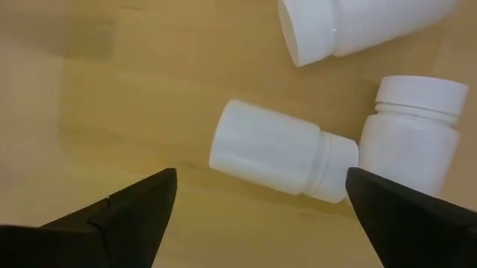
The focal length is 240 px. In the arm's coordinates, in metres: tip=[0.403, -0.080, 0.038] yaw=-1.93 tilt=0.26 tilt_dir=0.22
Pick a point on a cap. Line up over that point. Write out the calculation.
Cap: at (429, 93)
Spot straight below the gripper: (264, 168)
Gap right in the image: about 0.073 m
Gap up in the image: about 0.037 m
Image right, in the arm's axes = (cos(yaw), sin(yaw)) = (cos(-1.93), sin(-1.93)) = (-0.352, -0.936)
Image up, in the arm's axes = (-sin(yaw), cos(yaw)) = (0.936, -0.352)
Move = gap right * image right + gap up * image up = 0.073 * (-0.352, -0.936) + 0.037 * (0.936, -0.352) = (0.009, -0.081) m
Target = tip + move = (0.403, -0.080) + (0.009, -0.081) = (0.412, -0.161) m
Length of the move = sqrt(0.009^2 + (-0.081)^2) = 0.081 m
Already lined up (within 0.02 m)? 0.081 >= 0.02, so no
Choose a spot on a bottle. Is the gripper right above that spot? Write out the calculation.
Bottle: at (410, 138)
Spot straight below the gripper: (264, 168)
Gap right in the image: about 0.066 m
Gap up in the image: about 0.016 m
Image right, in the arm's axes = (cos(yaw), sin(yaw)) = (cos(-1.93), sin(-1.93)) = (-0.352, -0.936)
Image up, in the arm's axes = (-sin(yaw), cos(yaw)) = (0.936, -0.352)
Move = gap right * image right + gap up * image up = 0.066 * (-0.352, -0.936) + 0.016 * (0.936, -0.352) = (-0.008, -0.067) m
Target = tip + move = (0.403, -0.080) + (-0.008, -0.067) = (0.395, -0.147) m
Length of the move = sqrt((-0.008)^2 + (-0.067)^2) = 0.067 m
Lined up (within 0.02 m)? 0.067 >= 0.02, so no
